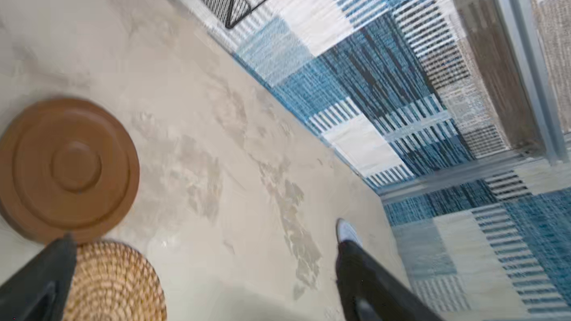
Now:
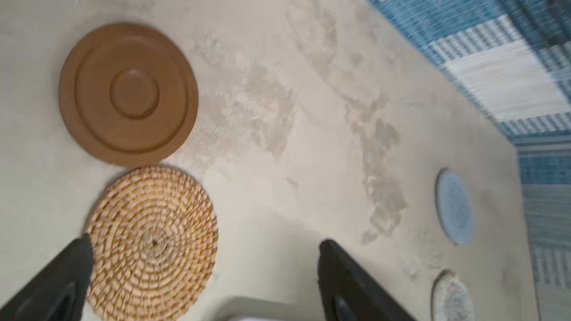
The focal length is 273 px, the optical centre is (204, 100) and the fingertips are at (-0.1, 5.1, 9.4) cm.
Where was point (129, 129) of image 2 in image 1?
[70, 203]
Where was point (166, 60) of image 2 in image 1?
[108, 132]
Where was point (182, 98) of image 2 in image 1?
[124, 168]
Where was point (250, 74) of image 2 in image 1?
[182, 145]
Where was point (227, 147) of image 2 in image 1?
[168, 215]
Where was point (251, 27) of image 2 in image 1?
[179, 105]
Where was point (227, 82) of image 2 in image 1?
[162, 153]
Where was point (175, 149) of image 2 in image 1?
[118, 221]
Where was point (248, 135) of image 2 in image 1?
[186, 202]
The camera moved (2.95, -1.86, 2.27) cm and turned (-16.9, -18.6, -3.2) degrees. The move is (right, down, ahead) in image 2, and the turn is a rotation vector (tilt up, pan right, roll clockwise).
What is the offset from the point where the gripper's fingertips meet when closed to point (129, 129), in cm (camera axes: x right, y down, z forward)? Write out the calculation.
Match in image 1: (70, 203)
Lens distortion: small
With the camera's turn undone = (70, 203) rotated by (16.9, 18.6, 3.2) degrees = (170, 108)
Parallax in x = 170 - 129 = 41 px
Pixels from centre = 170 - 204 = -34 px
Depth = (focal length * move right - pixels from centre * move ahead) / parallax = (273 * 2.95 - (-34) * 2.27) / 41 = (805.35 - (-77.18)) / 41 = 882.53 / 41 = 21.5 cm
Right of the camera: about -5.9 cm
Down from the camera: about 2.1 cm
From the fingertips = (right, down, depth) - fingertips = (-5.9, 2.1, 21.5) - (-0.1, 5.1, 9.4) = (-5.8, -3.0, 12.1) cm
Between the fingers? no
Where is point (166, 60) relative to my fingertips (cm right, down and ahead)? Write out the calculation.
Match in image 1: (108, 132)
Lens distortion: small
With the camera's turn undone = (108, 132) rotated by (16.9, 18.6, 3.2) degrees = (201, 48)
Parallax in x = 201 - 166 = 35 px
Pixels from centre = 201 - 204 = -3 px
Depth = (focal length * move right - pixels from centre * move ahead) / parallax = (273 * 2.95 - (-3) * 2.27) / 35 = (805.35 - (-6.81)) / 35 = 812.16 / 35 = 23.2 cm
Right of the camera: about -3.2 cm
Down from the camera: about -3.1 cm
From the fingertips = (right, down, depth) - fingertips = (-3.2, -3.1, 23.2) - (-0.1, 5.1, 9.4) = (-3.1, -8.2, 13.8) cm
Between the fingers? no
